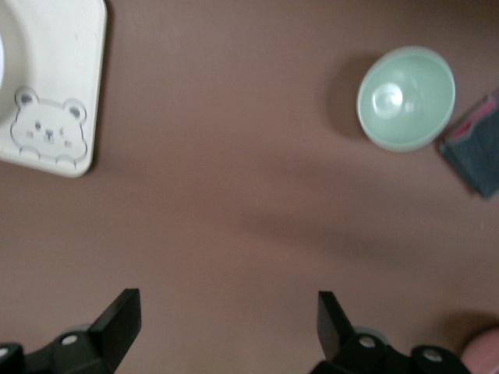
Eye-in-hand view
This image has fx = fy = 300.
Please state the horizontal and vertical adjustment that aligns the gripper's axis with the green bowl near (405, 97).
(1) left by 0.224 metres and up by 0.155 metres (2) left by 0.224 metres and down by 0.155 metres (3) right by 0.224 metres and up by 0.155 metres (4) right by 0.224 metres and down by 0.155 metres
(3) right by 0.224 metres and up by 0.155 metres
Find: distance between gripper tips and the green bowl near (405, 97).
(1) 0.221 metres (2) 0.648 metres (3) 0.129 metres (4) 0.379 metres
(4) 0.379 metres
